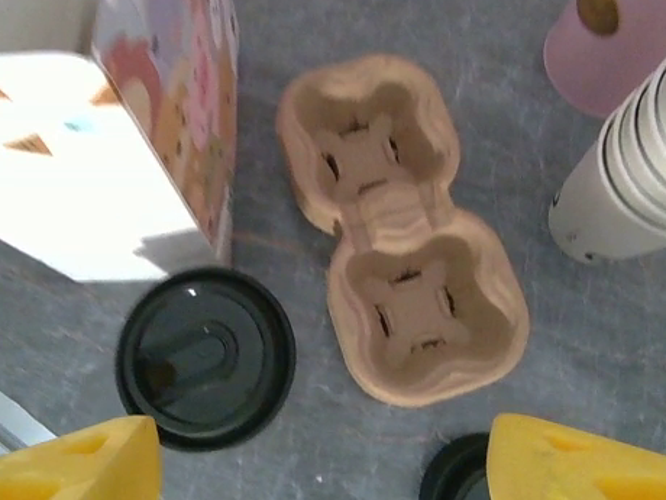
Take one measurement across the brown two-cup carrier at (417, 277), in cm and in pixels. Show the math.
Physical size: about 21.2 cm
Edges: (353, 61), (453, 395)
Size in pixels = sqrt((453 - 353)^2 + (395 - 61)^2) = 349 px
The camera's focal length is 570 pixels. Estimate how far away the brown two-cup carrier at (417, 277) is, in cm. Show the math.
Depth = focal length * physical size / size in pixels = 570 * 21.2 / 349 = 34.6 cm
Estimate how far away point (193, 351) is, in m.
0.27
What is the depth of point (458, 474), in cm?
32.4
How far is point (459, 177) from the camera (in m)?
0.42
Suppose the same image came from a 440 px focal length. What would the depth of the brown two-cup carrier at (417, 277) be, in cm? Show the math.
Depth = focal length * physical size / size in pixels = 440 * 21.2 / 349 = 26.7 cm
